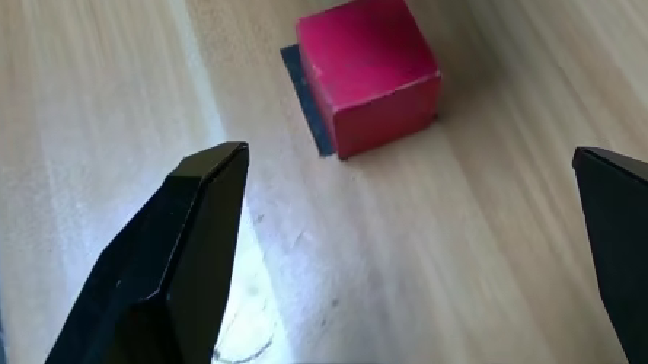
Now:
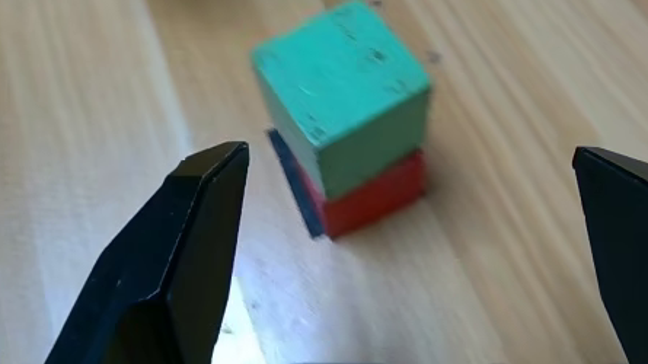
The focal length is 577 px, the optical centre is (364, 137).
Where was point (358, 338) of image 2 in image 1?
[365, 257]
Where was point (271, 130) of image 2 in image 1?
[284, 48]
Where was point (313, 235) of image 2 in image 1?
[323, 153]
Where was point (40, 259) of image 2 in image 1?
[45, 165]
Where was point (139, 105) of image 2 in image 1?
[149, 19]
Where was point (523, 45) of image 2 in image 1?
out of view
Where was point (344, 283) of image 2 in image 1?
[352, 202]
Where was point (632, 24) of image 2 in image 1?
out of view
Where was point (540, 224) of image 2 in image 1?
[556, 155]
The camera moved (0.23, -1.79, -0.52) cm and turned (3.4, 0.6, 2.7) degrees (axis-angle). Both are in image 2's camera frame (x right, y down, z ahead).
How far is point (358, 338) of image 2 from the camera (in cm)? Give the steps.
In image 1: (365, 257)
Lens distortion: small
Without the rotation = (365, 257) rotated by (-3.4, -0.6, -2.7) degrees = (365, 293)
Parallax in y = 293 − 338 = -45 px
Pixels from centre = 293 − 137 = 156 px
Depth = (focal length × move down − pixels from centre × move ahead) ÷ parallax = (577 × (-1.79) − 156 × (-0.52)) ÷ (-45) = (-1032.83 − (-81.12)) ÷ (-45) = -951.71 ÷ (-45) = 21.1 cm
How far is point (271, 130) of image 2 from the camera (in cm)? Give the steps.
In image 1: (284, 48)
Lens distortion: small
Without the rotation = (284, 48) rotated by (-3.4, -0.6, -2.7) degrees = (275, 87)
Parallax in y = 87 − 130 = -43 px
Pixels from centre = 87 − 137 = -50 px
Depth = (focal length × move down − pixels from centre × move ahead) ÷ parallax = (577 × (-1.79) − (-50) × (-0.52)) ÷ (-43) = (-1032.83 − 26) ÷ (-43) = -1058.83 ÷ (-43) = 24.6 cm
